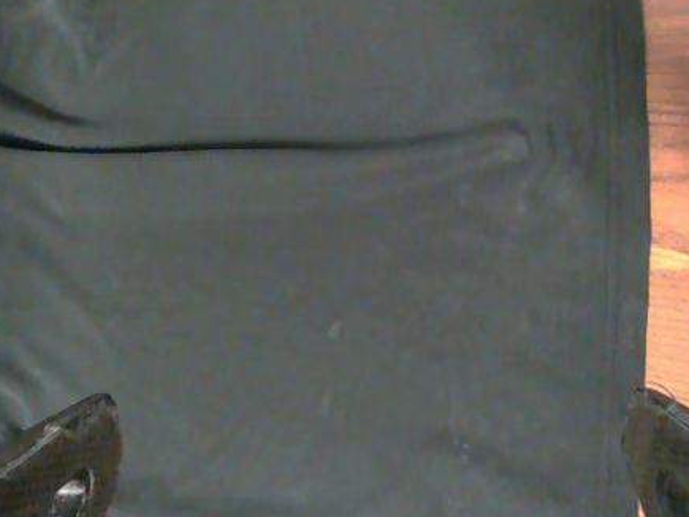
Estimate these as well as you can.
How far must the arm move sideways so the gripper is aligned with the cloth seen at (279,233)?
Probably 57 millimeters left.

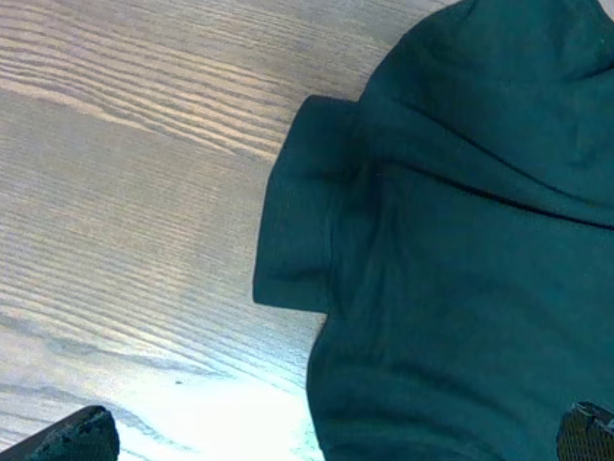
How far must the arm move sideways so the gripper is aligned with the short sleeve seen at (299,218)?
Probably 33 millimeters left.

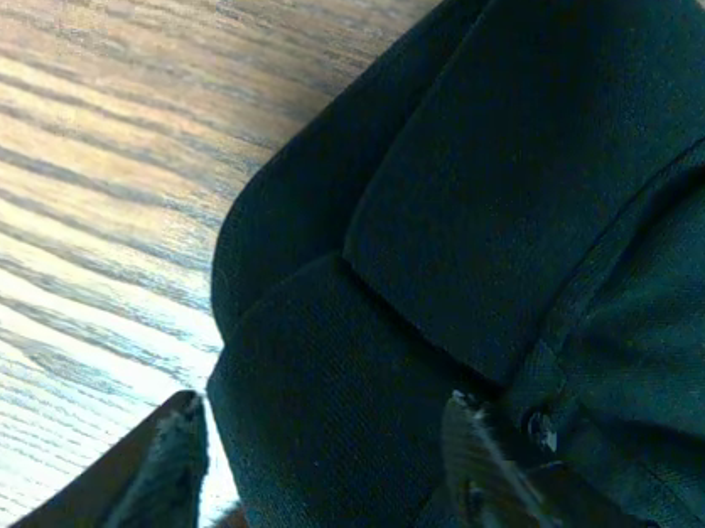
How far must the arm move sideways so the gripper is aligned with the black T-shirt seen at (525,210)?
Probably 45 millimeters right.

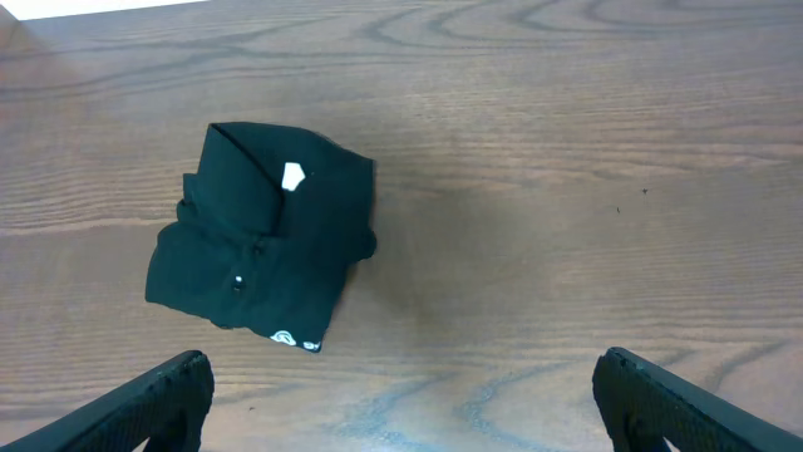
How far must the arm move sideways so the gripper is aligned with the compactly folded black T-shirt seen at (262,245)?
Probably 129 millimeters left.

